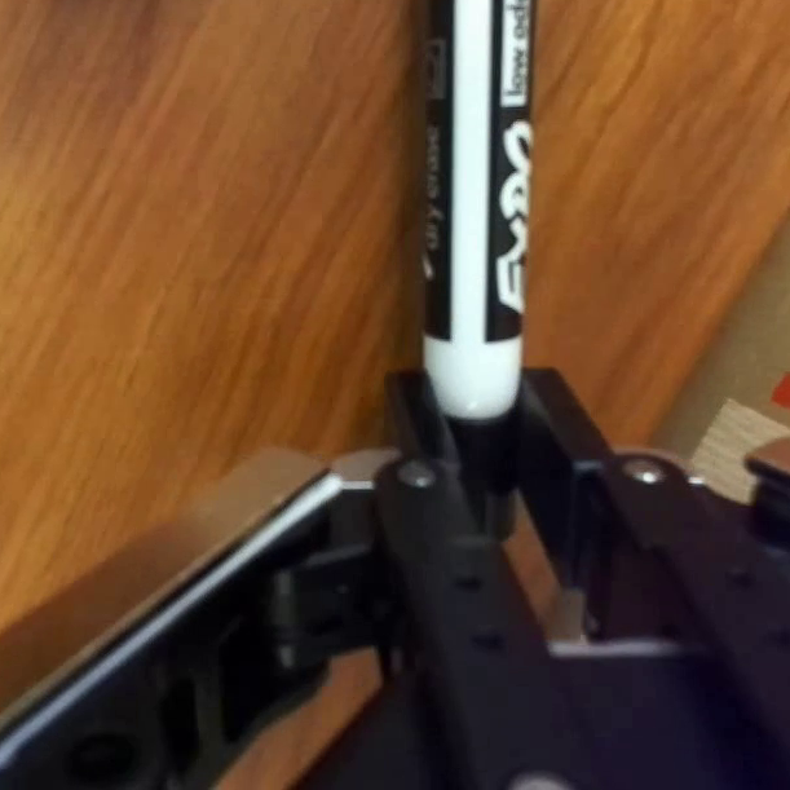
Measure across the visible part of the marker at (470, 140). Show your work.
Physical span ≈ 1.6 cm
Edge pixels: (425, 140), (531, 141)
Span in the image = √((531 - 425)² + (141 - 140)²) = 106 px
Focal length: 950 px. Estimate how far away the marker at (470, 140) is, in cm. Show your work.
Depth = focal length · physical span / span in the image = 950 · 1.6 / 106 = 14.3 cm
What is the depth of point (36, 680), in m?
0.09
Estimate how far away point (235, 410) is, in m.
0.18
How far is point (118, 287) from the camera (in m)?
0.17
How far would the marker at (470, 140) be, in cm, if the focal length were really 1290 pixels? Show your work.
Depth = focal length · physical span / span in the image = 1290 · 1.6 / 106 = 19.5 cm
